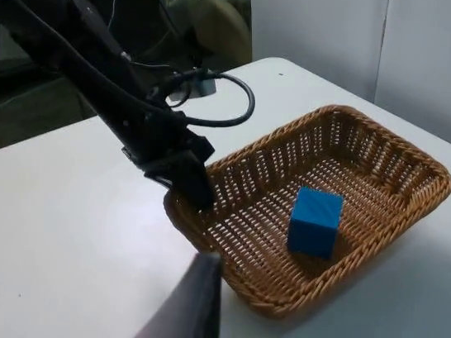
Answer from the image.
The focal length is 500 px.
The true length of the blue cube @ (x=314, y=221), not its pixel size, is 7.2cm.
A gripper closing on the blue cube @ (x=314, y=221) needs an opening of about 5.2cm.
In the real scene, the blue cube @ (x=314, y=221) and the brown woven wicker basket @ (x=334, y=151) are separated by 19.3cm, point to point.
Depth comparison of the brown woven wicker basket @ (x=334, y=151) and the blue cube @ (x=314, y=221): the farther is the brown woven wicker basket.
